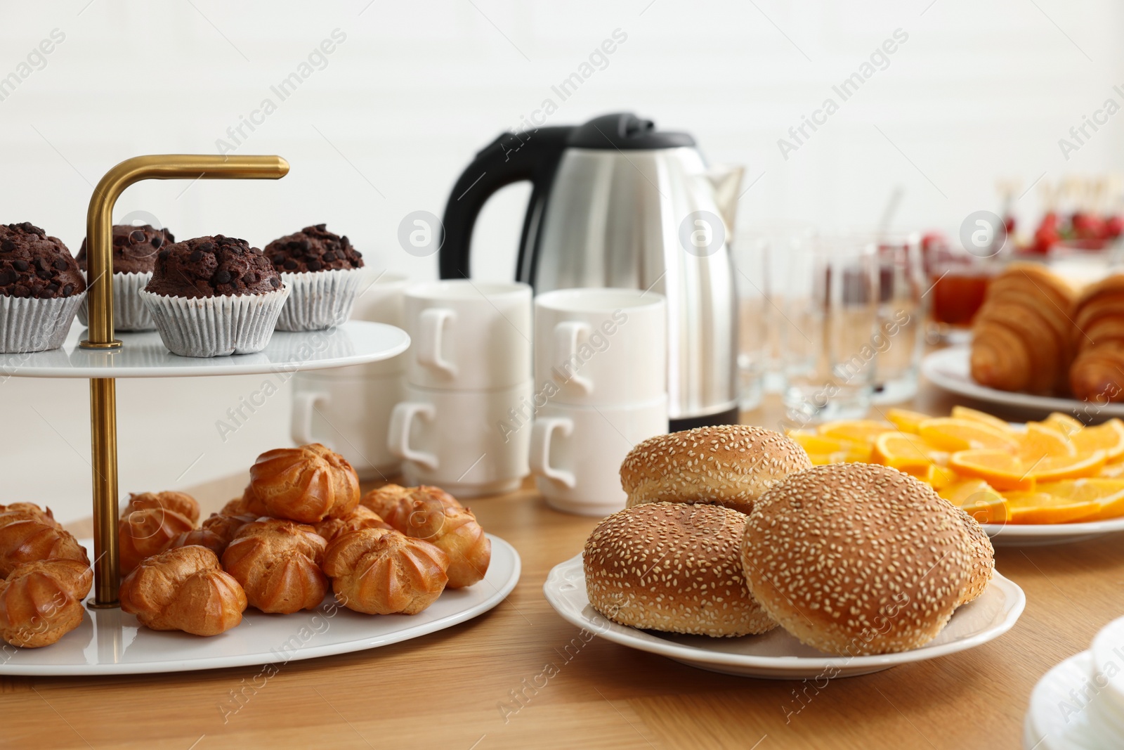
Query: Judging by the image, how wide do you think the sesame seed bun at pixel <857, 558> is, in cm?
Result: 9 cm
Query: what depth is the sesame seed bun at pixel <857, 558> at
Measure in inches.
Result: 26 in
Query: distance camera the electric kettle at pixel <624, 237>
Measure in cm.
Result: 102 cm
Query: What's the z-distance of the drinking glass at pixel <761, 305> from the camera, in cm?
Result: 124 cm
